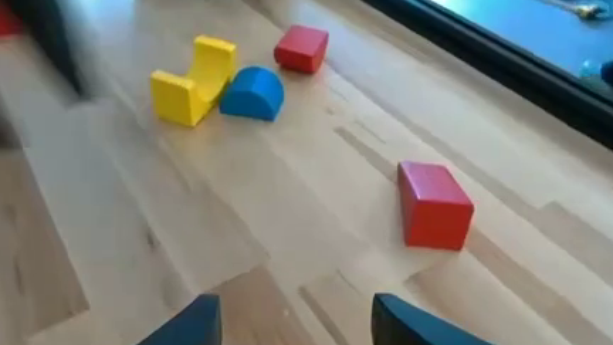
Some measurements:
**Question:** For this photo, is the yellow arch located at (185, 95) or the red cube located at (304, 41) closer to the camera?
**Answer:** yellow arch

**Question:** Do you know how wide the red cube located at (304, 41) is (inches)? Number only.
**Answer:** 1.3

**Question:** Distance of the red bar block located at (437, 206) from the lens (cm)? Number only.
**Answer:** 23.0

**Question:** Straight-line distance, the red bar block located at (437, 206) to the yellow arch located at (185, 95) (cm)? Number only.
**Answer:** 16.1

